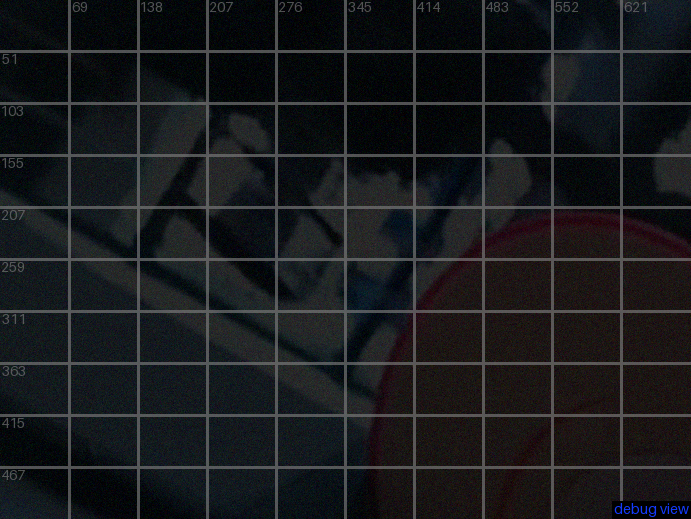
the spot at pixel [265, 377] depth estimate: 3.63 m
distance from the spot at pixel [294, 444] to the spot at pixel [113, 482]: 2.98 m
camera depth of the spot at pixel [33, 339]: 3.60 m
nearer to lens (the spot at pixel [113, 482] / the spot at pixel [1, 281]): the spot at pixel [113, 482]
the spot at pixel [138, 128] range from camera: 3.40 m
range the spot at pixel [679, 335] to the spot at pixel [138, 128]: 3.40 m
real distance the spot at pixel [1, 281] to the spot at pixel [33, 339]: 0.21 m
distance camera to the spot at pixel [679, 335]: 0.08 m
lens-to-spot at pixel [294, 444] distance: 3.68 m
